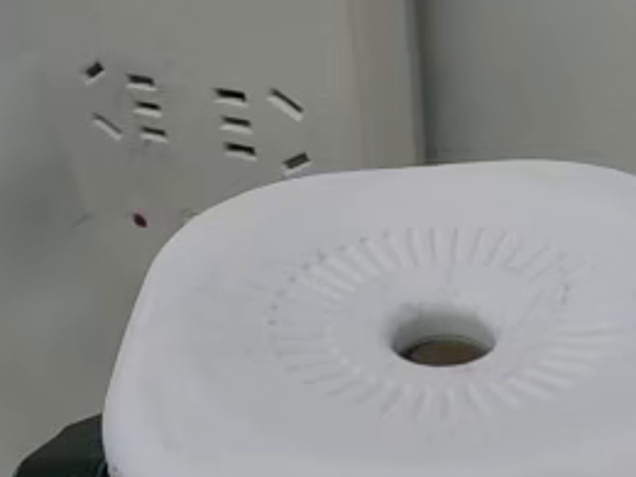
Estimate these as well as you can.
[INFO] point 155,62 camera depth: 21.4 centimeters
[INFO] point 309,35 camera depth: 18.9 centimeters
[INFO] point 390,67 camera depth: 18.5 centimeters
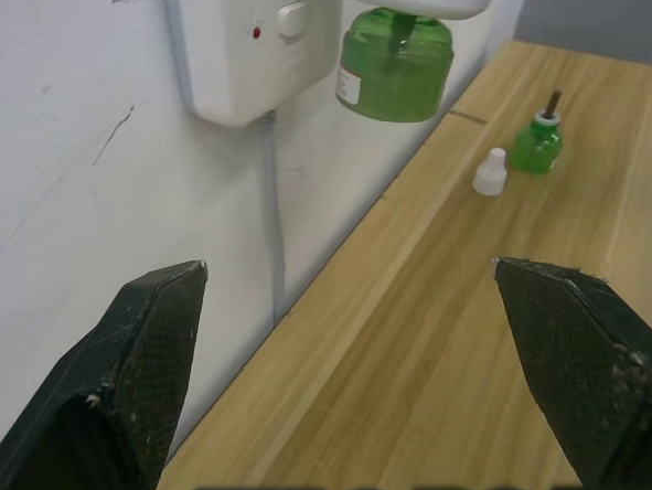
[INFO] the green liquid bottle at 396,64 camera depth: 16.3 centimeters
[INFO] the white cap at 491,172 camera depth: 40.6 centimeters
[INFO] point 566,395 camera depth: 7.6 centimeters
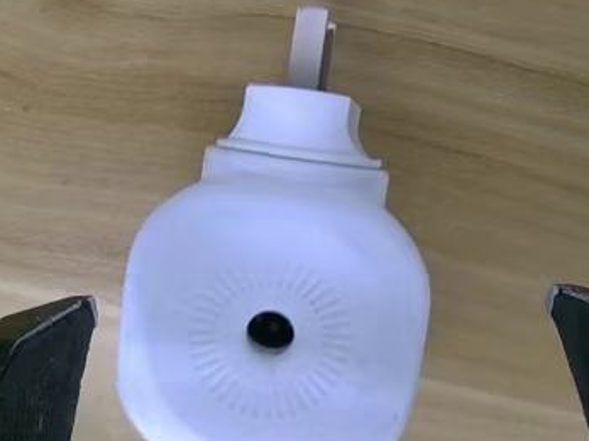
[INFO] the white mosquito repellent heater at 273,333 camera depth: 10.6 centimeters
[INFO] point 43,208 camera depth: 16.3 centimeters
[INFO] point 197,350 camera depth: 10.4 centimeters
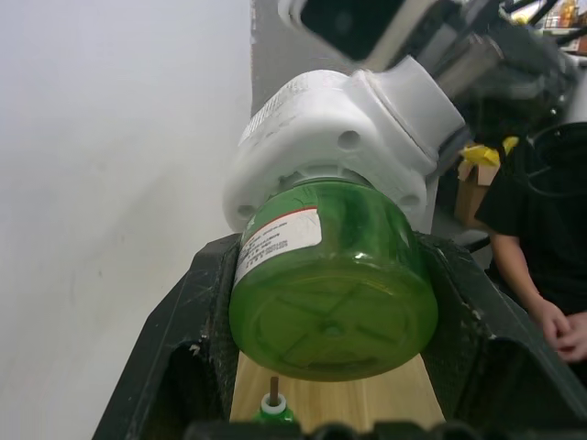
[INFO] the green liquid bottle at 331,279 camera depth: 6.9 centimeters
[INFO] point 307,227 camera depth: 7.4 centimeters
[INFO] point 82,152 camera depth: 24.1 centimeters
